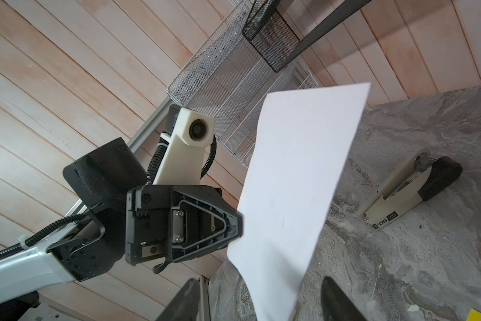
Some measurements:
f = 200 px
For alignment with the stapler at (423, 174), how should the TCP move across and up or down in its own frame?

Right 256 mm / down 56 mm

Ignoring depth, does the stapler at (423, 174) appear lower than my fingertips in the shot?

No

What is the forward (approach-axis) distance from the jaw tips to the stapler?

About 211 mm

